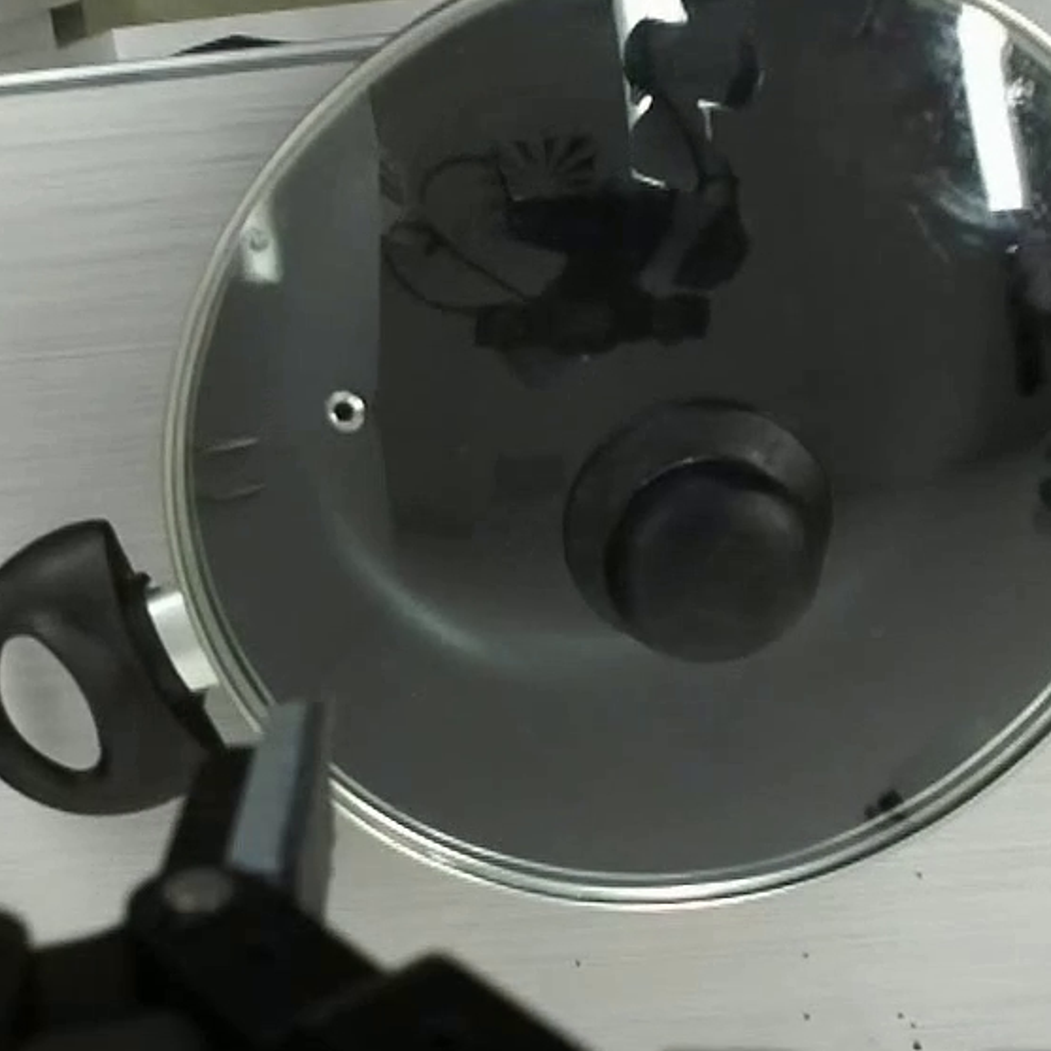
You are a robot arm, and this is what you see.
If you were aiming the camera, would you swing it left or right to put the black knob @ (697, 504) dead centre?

right

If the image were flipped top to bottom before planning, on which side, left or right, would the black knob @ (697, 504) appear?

right

